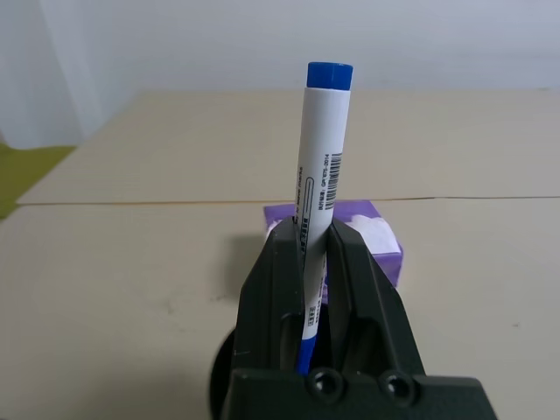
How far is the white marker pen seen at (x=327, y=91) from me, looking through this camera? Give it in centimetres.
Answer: 10.5 cm.
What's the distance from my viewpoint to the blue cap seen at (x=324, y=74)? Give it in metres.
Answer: 0.104 m.
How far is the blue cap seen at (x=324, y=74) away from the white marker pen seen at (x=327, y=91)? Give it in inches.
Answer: 0.2 in.
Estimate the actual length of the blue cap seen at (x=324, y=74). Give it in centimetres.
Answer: 1.4 cm.
